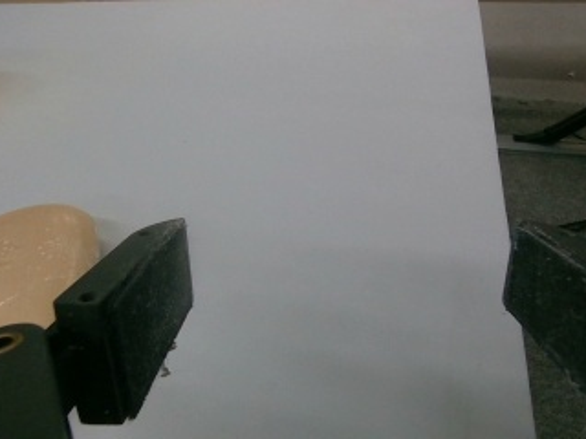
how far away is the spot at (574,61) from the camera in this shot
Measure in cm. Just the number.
119
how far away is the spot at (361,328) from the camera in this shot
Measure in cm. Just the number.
13
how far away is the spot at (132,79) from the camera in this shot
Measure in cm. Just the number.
30
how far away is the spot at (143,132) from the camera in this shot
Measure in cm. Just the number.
24
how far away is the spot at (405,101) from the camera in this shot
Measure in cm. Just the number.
22
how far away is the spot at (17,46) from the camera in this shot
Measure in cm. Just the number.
39
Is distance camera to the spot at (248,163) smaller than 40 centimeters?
Yes.
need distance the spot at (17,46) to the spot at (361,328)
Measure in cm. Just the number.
44
